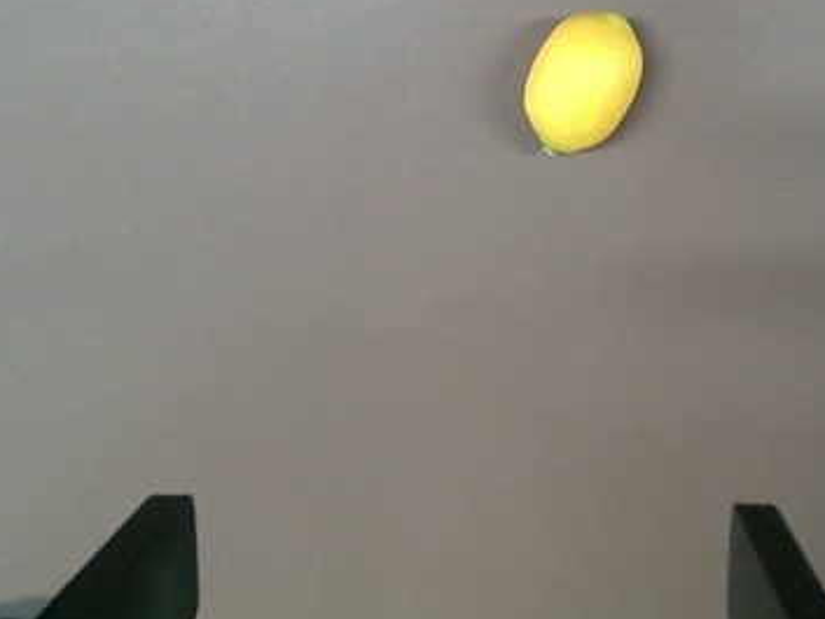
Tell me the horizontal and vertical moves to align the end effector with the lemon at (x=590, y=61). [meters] right: 0.049 meters and up: 0.113 meters
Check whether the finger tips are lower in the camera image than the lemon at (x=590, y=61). yes
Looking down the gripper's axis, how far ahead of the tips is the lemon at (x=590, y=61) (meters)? approx. 0.365 meters
